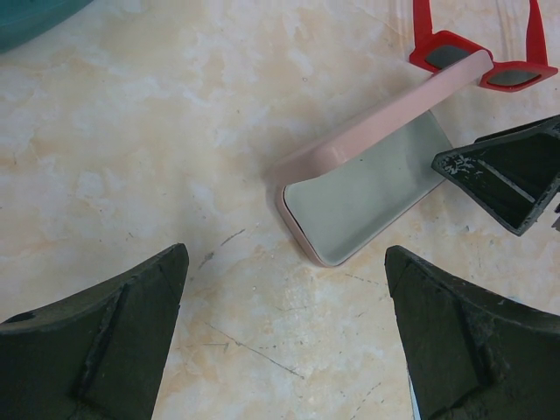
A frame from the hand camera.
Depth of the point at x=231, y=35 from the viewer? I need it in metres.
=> ~0.252 metres
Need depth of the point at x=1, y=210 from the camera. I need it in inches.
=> ~7.3 inches
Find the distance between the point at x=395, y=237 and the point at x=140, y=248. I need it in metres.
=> ~0.188 metres
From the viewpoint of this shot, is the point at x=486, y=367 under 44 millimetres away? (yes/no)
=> No
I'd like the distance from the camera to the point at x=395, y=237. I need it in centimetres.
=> ~27.2 centimetres
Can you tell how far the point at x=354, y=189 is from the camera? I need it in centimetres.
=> ~26.7 centimetres
